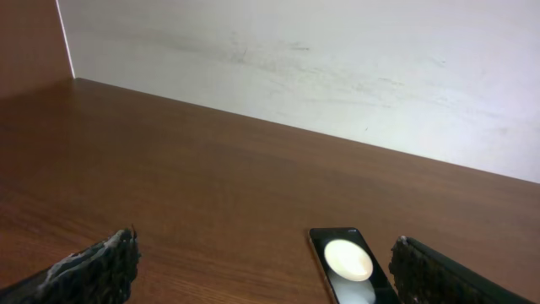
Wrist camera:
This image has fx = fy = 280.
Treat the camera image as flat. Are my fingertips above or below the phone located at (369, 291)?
In the camera image, the fingertips are above the phone located at (369, 291).

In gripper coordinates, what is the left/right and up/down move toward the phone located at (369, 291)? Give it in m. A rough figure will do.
It's 0.11m to the right and 0.19m down.

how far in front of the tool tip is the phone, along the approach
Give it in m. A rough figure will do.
About 0.12m along the axis.

